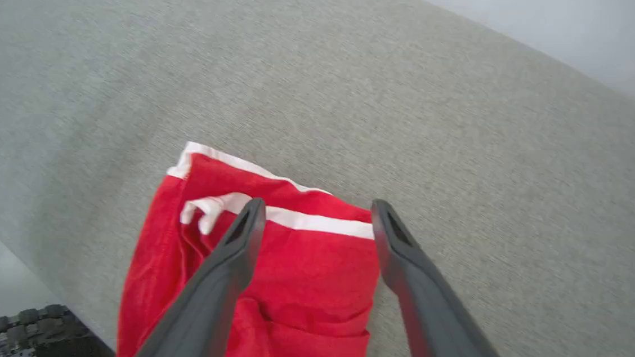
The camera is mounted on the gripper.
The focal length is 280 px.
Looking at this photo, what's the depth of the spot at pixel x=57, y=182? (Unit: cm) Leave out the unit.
24.9
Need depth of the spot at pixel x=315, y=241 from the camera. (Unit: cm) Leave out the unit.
18.5
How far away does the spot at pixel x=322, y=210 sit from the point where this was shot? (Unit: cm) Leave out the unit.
19.6
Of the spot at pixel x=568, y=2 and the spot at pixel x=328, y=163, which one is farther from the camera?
spot at pixel x=568, y=2
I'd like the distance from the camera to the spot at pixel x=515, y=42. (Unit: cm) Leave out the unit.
32.0
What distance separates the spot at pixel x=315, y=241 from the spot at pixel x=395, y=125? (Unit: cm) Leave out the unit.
13.5
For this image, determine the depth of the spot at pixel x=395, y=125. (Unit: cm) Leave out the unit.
25.4
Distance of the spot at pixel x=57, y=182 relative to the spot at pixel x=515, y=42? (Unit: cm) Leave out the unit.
51.0
